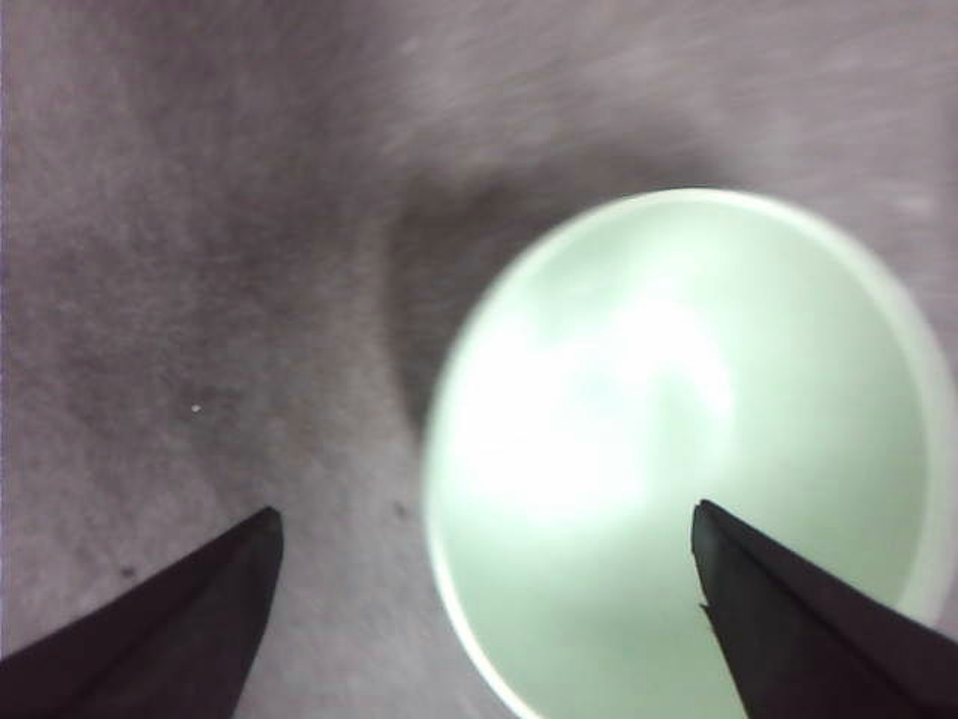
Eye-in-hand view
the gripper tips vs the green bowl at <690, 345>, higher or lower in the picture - Lower.
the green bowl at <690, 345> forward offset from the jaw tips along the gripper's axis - 3.3 inches.
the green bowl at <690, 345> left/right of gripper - Right.
